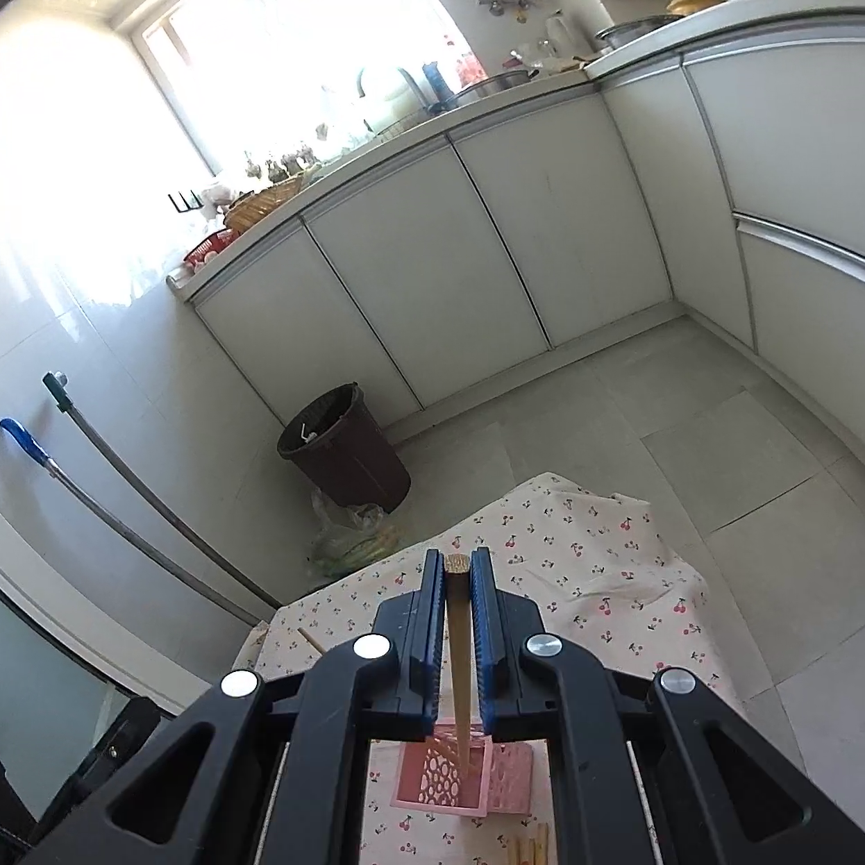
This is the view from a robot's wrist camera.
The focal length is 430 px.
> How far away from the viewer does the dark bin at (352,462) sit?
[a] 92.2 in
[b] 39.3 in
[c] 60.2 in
b
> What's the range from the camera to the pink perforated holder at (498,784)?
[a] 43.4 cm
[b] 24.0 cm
b
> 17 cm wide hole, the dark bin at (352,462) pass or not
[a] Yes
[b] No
b
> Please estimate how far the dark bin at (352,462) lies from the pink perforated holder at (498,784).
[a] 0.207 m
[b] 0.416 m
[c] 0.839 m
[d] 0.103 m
c
